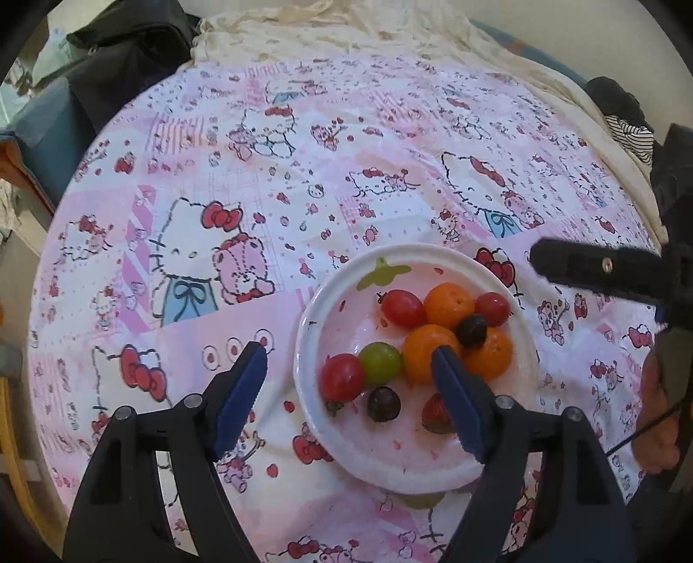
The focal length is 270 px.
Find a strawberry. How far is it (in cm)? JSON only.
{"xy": [436, 421], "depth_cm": 15.7}
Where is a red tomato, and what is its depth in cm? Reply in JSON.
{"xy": [400, 305], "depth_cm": 20.1}
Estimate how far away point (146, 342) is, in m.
0.156
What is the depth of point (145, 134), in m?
0.233
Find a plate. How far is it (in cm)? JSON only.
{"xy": [398, 456], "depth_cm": 15.6}
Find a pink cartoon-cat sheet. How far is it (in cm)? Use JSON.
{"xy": [198, 227], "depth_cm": 21.7}
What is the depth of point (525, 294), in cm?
22.9
